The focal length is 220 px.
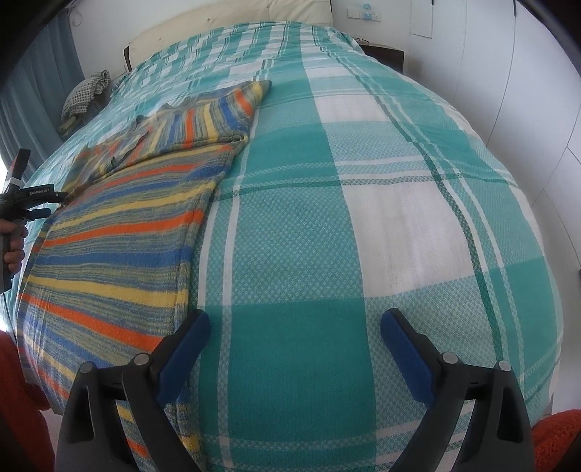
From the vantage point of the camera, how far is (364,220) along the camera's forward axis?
0.130 m

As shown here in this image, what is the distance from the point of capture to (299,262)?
12.1 centimetres

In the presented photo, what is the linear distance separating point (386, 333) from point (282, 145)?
170 mm

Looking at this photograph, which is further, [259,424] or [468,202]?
[468,202]

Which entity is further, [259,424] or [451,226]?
[451,226]

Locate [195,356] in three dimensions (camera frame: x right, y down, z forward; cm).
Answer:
(-4.4, 4.8, 8.5)

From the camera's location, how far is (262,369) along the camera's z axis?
95 mm

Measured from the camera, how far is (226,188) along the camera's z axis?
0.160 metres

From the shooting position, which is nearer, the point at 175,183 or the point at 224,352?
the point at 224,352

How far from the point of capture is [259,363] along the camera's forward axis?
0.096 metres

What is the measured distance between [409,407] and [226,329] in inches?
3.96

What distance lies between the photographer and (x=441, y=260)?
0.359 feet

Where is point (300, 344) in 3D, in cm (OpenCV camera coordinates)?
(0.3, 4.5, 9.9)

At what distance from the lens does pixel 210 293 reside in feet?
0.383

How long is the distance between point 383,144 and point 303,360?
17.7cm

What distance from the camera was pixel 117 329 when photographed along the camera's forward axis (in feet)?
0.343

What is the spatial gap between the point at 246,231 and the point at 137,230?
94 millimetres

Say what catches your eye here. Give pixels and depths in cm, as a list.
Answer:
- sweater [120,225]: 15.1 cm
